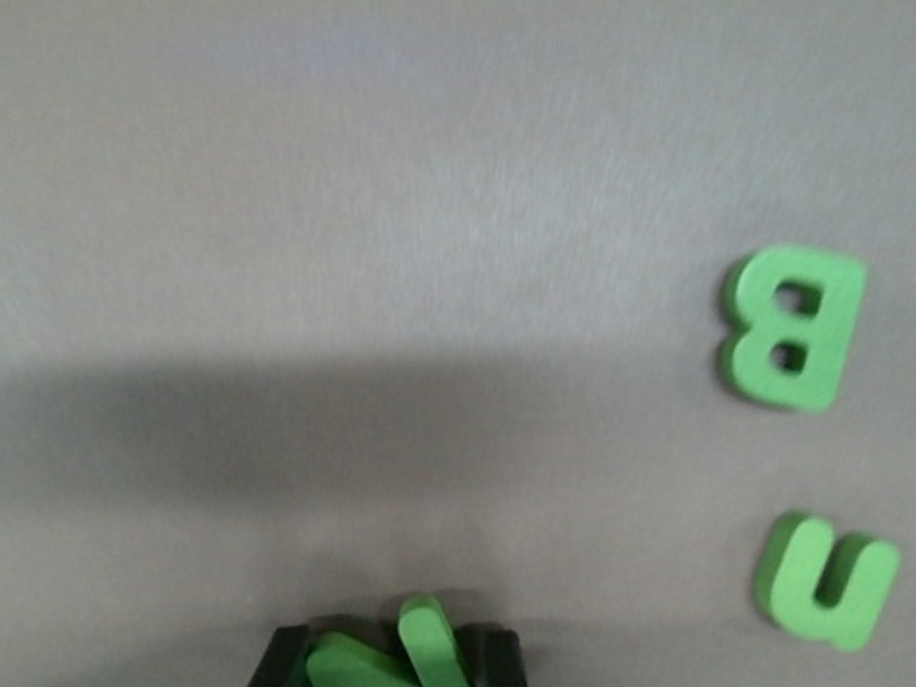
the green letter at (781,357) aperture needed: 0.026 m
